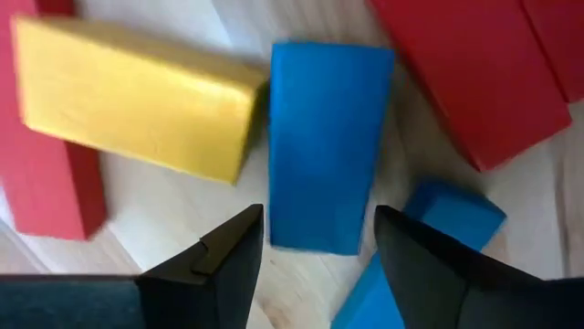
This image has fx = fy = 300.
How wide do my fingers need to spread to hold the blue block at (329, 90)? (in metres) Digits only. 0.031
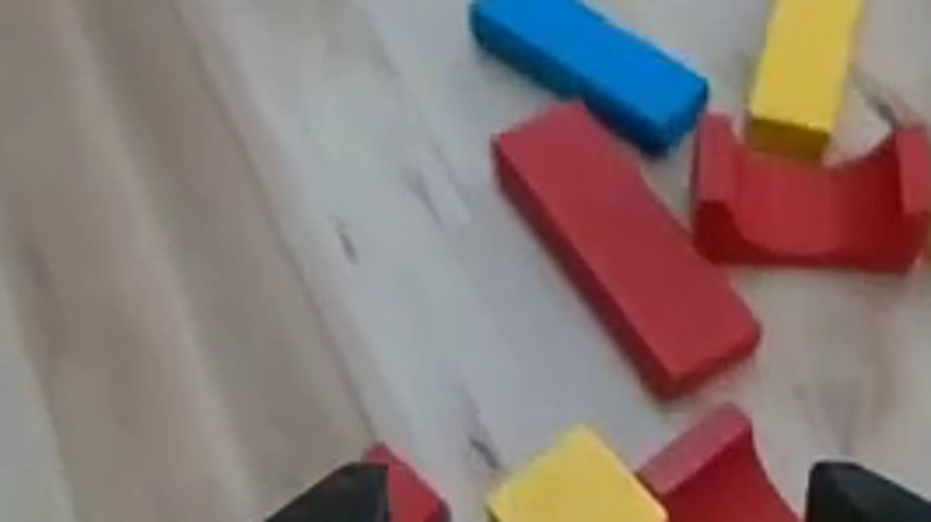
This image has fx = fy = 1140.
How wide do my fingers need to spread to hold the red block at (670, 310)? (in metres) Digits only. 0.031
